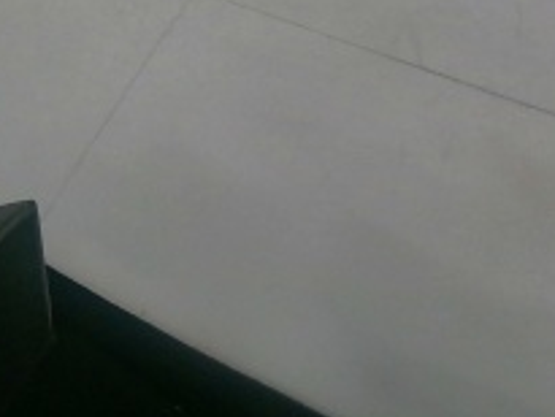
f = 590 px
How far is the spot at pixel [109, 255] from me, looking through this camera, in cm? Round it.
18
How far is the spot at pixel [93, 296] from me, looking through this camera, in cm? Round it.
18
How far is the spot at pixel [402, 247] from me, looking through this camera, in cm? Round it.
17
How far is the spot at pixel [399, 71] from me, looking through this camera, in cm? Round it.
19
